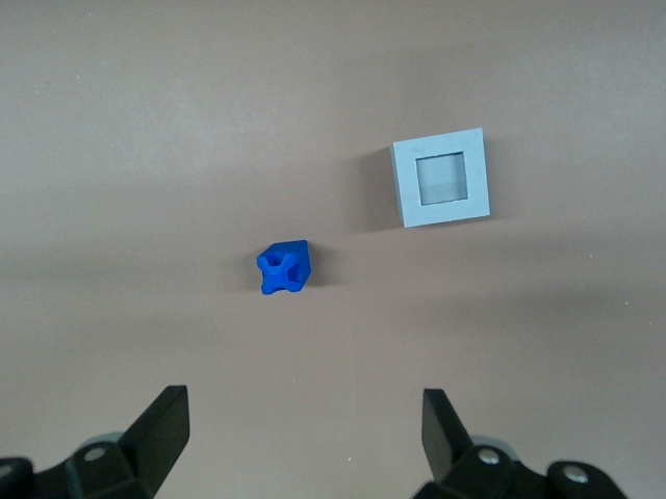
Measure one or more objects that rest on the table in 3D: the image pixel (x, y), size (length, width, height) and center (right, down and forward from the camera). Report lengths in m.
1. blue plastic block: [284, 265]; [0.052, 0.046, 0.094]; [-0.052, 0.016, 0.478] m

